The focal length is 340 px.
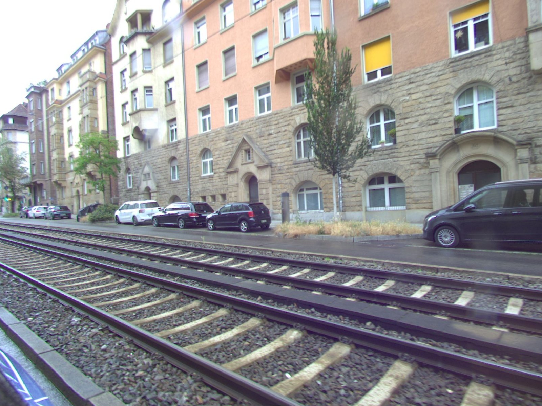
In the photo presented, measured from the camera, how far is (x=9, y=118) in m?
71.0

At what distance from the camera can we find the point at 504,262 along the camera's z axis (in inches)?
290

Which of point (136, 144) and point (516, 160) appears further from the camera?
point (136, 144)

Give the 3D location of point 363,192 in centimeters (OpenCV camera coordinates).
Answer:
(476, -52, 1713)

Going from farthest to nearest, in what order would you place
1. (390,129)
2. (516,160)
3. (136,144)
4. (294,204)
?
1. (136,144)
2. (294,204)
3. (390,129)
4. (516,160)

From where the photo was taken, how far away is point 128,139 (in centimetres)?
3455

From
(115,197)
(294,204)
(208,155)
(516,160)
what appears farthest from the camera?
(115,197)

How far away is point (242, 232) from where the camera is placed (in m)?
16.4

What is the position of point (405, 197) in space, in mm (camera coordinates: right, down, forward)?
(6532, -257, 16122)

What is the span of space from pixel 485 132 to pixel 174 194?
22.9 m

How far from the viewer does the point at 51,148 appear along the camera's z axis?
157 ft

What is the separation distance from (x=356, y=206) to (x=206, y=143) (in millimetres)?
13260

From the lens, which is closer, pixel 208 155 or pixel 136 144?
pixel 208 155

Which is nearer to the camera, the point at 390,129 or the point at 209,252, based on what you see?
the point at 209,252

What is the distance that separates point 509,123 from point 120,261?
46.9 ft

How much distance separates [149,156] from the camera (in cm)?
3136

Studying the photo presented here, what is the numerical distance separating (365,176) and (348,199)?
1.46 m

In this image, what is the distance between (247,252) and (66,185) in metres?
45.7

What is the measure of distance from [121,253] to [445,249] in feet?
32.7

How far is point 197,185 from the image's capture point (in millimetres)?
26375

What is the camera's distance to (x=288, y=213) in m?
17.4

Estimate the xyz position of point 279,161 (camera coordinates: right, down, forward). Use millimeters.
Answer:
(557, -2458, 20669)

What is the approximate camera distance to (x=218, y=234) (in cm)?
1663
